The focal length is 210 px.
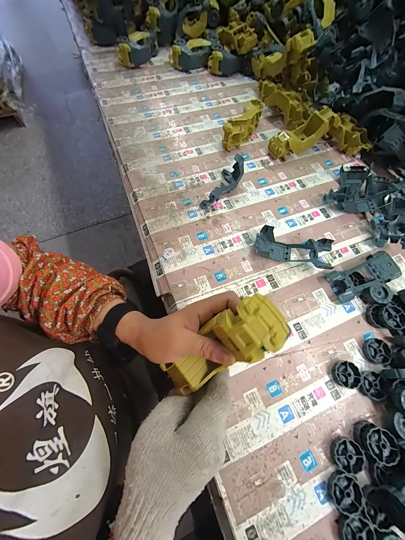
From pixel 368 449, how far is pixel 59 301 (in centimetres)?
45.7

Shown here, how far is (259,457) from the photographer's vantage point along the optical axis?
28.6 centimetres

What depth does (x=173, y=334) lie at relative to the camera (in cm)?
22.9

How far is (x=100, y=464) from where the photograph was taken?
22.0 cm

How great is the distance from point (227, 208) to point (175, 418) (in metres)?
0.388

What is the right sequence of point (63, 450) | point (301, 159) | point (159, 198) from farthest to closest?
point (301, 159) > point (159, 198) > point (63, 450)

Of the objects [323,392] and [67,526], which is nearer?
[67,526]

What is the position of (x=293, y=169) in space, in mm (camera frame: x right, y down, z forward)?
(230, -254, 518)

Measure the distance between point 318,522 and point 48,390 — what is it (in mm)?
371

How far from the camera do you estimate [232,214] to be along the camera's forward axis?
44.9 centimetres

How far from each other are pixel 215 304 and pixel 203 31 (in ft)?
3.416

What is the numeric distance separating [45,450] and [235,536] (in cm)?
25.6

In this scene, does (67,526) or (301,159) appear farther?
(301,159)

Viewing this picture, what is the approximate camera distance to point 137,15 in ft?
2.484

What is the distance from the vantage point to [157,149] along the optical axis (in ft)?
1.781

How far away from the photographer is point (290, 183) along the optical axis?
0.494m

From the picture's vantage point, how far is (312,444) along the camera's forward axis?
0.969 feet

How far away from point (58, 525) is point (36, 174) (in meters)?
2.031

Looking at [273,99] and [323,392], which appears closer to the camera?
[323,392]

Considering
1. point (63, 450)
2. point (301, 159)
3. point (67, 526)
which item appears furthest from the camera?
point (301, 159)

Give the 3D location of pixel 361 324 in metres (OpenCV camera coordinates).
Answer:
(0.279, 0.097, 0.362)

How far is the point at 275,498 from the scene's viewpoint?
271 mm

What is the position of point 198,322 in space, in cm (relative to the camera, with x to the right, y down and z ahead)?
(-0.4, 6.2, 24.0)
